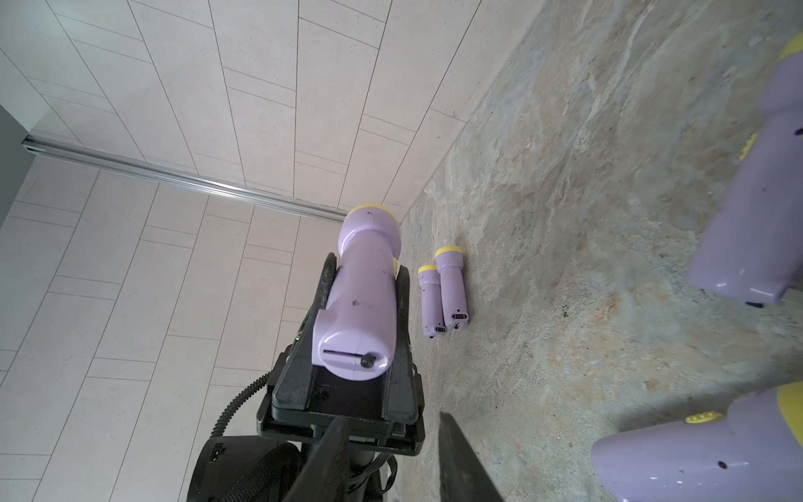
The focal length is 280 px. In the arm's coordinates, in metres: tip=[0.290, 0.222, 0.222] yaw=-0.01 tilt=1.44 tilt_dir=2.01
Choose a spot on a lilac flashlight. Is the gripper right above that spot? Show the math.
Lilac flashlight: pixel (355, 325)
Going straight down, the gripper lands at: (789, 454)
Error right in the picture ≈ -0.022 m
Error up in the picture ≈ 0.044 m
Picture right, in the arm's axes = (cos(yaw), sin(yaw)) = (cos(-0.01), sin(-0.01)) = (1.000, -0.010)
Picture up, in the arm's axes = (-sin(yaw), cos(yaw)) = (0.010, 1.000)
Move = error right × picture right + error up × picture up = -0.022 × (1.000, -0.010) + 0.044 × (0.010, 1.000) = (-0.022, 0.044) m
Goal = tip + move = (0.290, 0.222) + (-0.022, 0.044) = (0.268, 0.266) m
Distance to move = √((-0.022)² + 0.044²) = 0.049 m
Lined up (within 0.02 m)? 0.049 ≥ 0.02, so no
